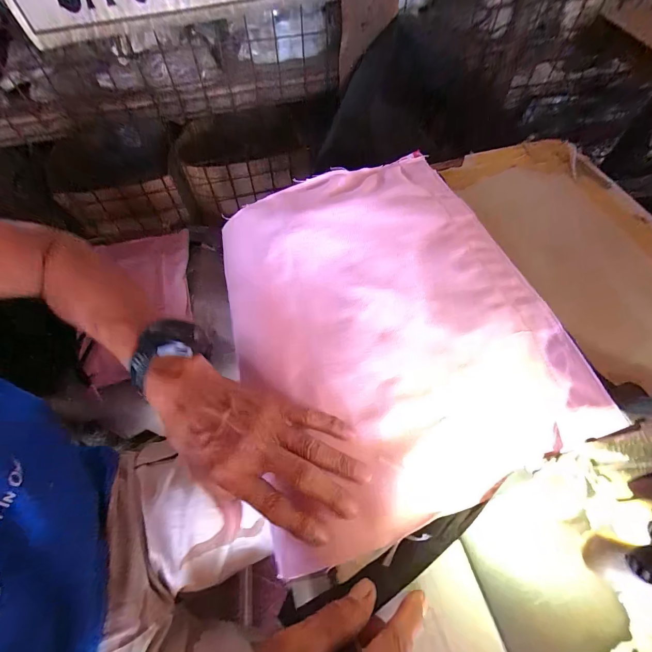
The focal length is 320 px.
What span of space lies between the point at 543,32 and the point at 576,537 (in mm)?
1222

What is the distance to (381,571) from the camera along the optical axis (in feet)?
0.71

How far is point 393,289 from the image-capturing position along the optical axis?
0.33 metres

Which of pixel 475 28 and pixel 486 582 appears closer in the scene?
pixel 486 582

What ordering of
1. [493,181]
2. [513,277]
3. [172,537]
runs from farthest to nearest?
[493,181]
[172,537]
[513,277]

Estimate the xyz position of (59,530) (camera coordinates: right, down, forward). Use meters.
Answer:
(-0.217, 0.166, 0.261)

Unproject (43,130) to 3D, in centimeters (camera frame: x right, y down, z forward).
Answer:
(-61.5, -42.5, 70.0)

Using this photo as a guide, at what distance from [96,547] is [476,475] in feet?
1.13

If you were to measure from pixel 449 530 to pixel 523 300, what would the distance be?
0.21 m

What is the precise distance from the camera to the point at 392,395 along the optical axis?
27.8 cm

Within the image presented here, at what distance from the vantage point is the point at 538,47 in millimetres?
917

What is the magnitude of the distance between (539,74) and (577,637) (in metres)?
1.35

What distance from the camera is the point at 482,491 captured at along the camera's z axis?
24.4 cm

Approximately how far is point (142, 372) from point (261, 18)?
0.85 metres

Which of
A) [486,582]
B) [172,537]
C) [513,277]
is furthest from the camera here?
[172,537]

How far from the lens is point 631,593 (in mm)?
217

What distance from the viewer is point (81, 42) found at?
23.99 inches

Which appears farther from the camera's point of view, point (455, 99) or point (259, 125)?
point (455, 99)

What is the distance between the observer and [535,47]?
3.008 ft

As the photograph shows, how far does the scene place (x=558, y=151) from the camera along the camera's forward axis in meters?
0.49

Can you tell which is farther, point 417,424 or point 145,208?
point 145,208

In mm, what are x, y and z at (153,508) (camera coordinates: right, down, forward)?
(-194, 205, 363)

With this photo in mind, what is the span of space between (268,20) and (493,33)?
600 mm
